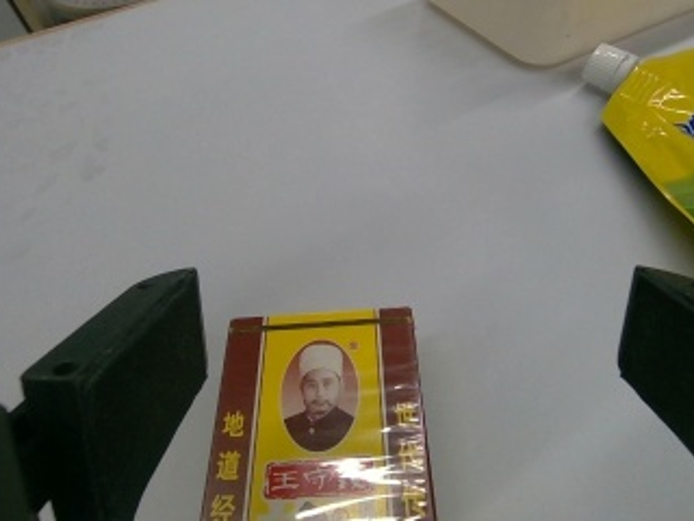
**For this image, is the surface at (259, 46) less than 50cm away from the camera? Format: JSON**
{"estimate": true}

**For this image, is the white two-part bin located at (551, 22) less than 30cm away from the camera? Format: JSON**
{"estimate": true}

**For this image, is the surface at (33, 183) less than 30cm away from the camera? Format: JSON**
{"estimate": true}

